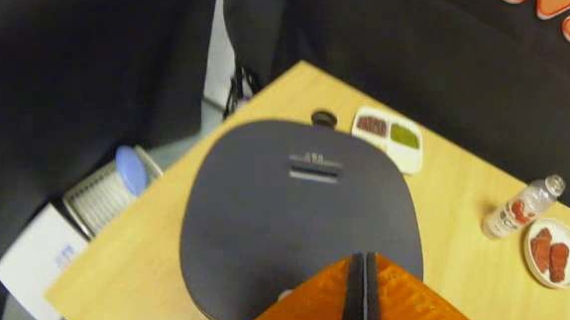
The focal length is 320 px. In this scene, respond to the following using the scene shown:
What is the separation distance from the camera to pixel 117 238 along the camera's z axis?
0.43 m

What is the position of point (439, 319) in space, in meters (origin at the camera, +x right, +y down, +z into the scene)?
(0.050, 0.069, 0.092)

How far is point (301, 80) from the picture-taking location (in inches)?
27.89

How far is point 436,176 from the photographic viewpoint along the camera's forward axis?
584 millimetres

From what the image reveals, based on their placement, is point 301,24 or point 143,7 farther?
point 301,24

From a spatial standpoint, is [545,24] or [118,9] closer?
[545,24]

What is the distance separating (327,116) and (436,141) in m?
0.26

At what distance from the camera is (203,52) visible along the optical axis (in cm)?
108.1

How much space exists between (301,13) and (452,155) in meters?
0.58

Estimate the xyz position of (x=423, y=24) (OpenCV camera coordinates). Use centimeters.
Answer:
(28.0, -32.2, 55.7)

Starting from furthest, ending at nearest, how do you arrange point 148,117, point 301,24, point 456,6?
point 148,117 → point 301,24 → point 456,6

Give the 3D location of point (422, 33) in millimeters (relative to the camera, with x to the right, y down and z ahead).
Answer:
(283, -305, 572)

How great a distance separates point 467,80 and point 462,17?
16.1 cm

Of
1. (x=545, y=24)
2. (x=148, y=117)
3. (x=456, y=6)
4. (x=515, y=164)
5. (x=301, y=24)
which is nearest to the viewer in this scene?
(x=545, y=24)

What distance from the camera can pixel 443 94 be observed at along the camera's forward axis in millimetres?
636

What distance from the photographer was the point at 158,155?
1407 mm

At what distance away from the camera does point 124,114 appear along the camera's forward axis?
3.227ft

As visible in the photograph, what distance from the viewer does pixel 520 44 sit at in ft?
1.44

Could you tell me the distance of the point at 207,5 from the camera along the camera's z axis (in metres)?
0.89

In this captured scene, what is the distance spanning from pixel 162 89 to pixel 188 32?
0.850 feet

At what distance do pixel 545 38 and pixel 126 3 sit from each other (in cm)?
93.0

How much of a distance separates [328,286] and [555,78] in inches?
24.40

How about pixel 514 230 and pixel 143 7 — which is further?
pixel 143 7
